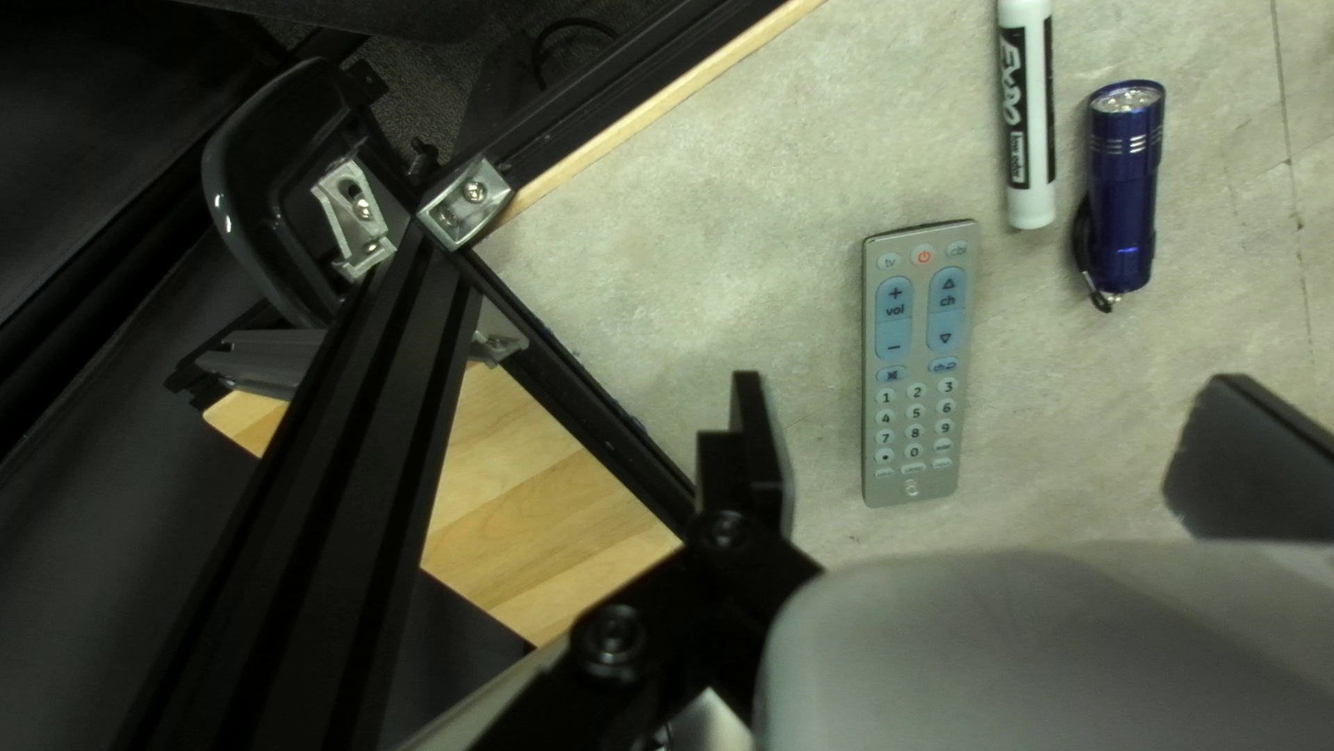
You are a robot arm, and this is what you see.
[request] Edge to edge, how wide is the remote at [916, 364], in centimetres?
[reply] 4.8 cm
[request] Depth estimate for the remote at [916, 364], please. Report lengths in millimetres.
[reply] 335 mm
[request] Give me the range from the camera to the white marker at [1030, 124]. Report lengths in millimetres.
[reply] 279 mm
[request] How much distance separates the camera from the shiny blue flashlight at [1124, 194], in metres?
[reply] 0.296 m
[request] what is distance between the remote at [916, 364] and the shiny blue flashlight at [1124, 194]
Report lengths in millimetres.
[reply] 104 mm
